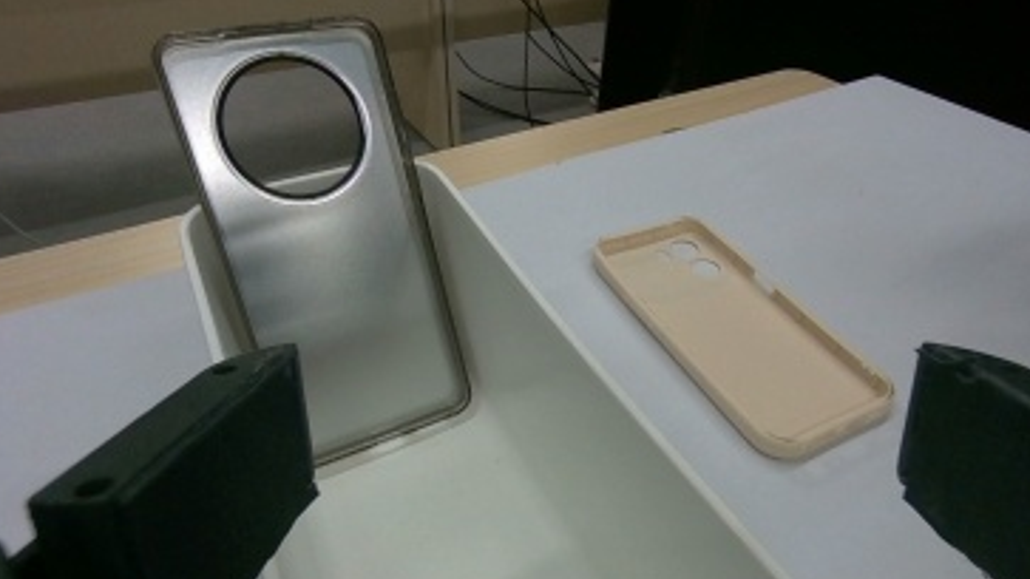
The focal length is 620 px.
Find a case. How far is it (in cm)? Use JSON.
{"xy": [793, 384], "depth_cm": 29.9}
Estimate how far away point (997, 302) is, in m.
0.36
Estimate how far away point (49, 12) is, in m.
1.20
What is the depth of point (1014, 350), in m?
0.33
